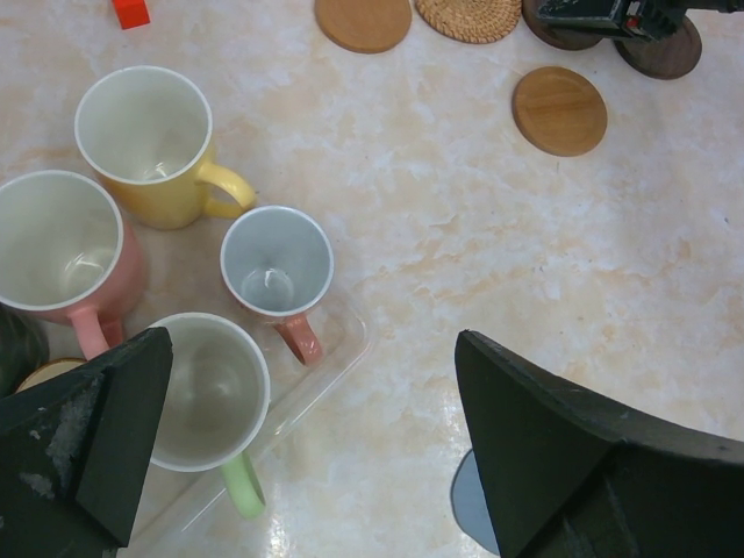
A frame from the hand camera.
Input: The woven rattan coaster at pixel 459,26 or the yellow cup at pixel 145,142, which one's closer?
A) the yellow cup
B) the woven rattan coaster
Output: A
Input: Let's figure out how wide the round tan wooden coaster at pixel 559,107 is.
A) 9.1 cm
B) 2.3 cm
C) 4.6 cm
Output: A
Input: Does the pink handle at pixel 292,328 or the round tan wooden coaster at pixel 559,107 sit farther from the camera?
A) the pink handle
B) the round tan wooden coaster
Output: B
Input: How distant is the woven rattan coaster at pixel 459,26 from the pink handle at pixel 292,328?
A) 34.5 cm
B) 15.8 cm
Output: A
